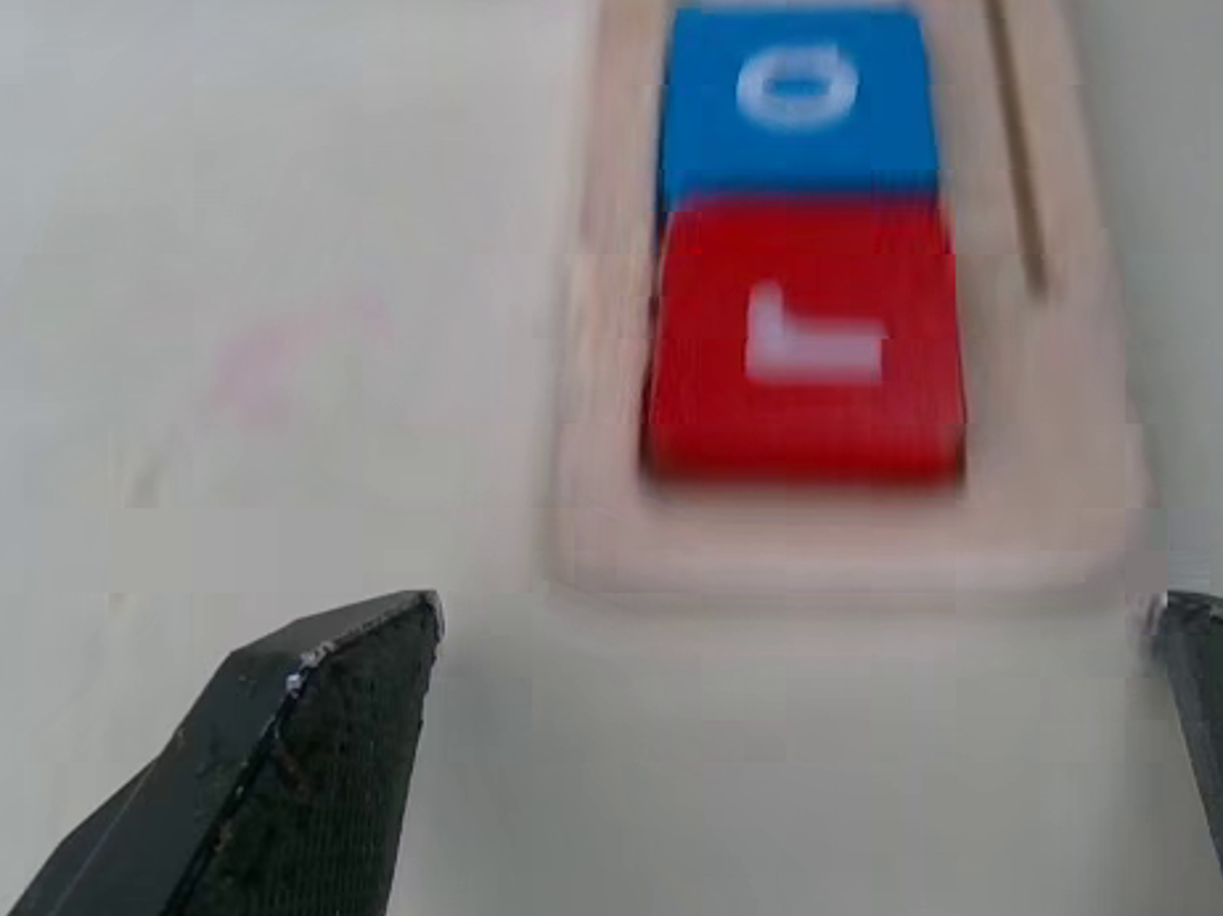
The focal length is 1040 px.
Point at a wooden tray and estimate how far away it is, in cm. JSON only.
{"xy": [1046, 512], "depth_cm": 10.0}
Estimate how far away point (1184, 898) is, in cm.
9.4
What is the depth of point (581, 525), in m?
0.103
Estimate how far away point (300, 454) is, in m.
0.113
